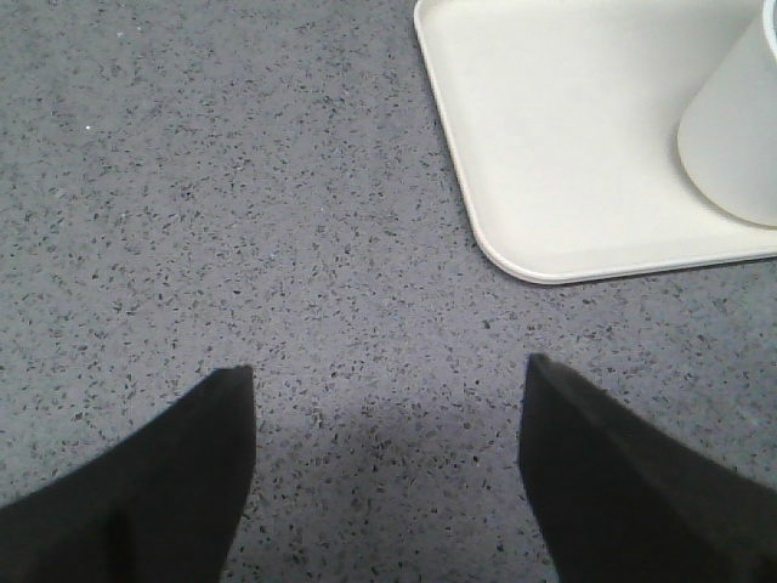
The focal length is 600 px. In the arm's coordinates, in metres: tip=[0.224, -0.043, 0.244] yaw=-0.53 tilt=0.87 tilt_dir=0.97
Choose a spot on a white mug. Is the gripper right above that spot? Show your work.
White mug: at (726, 134)
Spot straight below the gripper: (349, 517)
Gap right in the picture ~ 0.154 m
Gap up in the picture ~ 0.154 m
Picture right, in the arm's axes = (cos(yaw), sin(yaw)) = (cos(-0.53), sin(-0.53)) = (0.863, -0.506)
Picture up, in the arm's axes = (-sin(yaw), cos(yaw)) = (0.506, 0.863)
Move = gap right * picture right + gap up * picture up = 0.154 * (0.863, -0.506) + 0.154 * (0.506, 0.863) = (0.211, 0.055) m
Goal = tip + move = (0.224, -0.043) + (0.211, 0.055) = (0.435, 0.012) m
Length of the move = sqrt(0.211**2 + 0.055**2) = 0.218 m
Lined up (within 0.02 m)? 0.218 >= 0.02, so no
